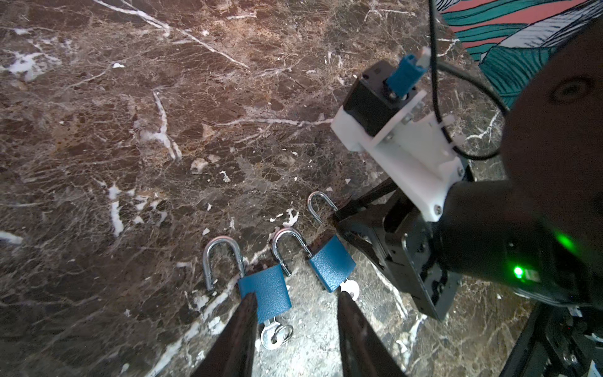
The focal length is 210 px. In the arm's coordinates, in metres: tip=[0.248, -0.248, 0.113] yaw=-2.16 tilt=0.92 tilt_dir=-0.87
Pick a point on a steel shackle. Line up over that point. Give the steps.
Steel shackle: at (223, 238)
Going straight down, the gripper lands at: (253, 292)
Offset right in the picture ≈ -0.030 m
Offset up in the picture ≈ 0.039 m
Picture right, in the arm's axes = (cos(yaw), sin(yaw)) = (cos(-2.16), sin(-2.16)) = (-0.556, -0.831)
Picture up, in the arm's axes = (-sin(yaw), cos(yaw)) = (0.831, -0.556)
Move = offset right · picture right + offset up · picture up = -0.030 · (-0.556, -0.831) + 0.039 · (0.831, -0.556) = (0.049, 0.003) m
Target = tip + move = (0.248, -0.248) + (0.049, 0.003) = (0.297, -0.245) m
Length of the move = √(0.049² + 0.003²) = 0.049 m
Lined up before moving (within 0.02 m)? 0.049 ≥ 0.02, so no
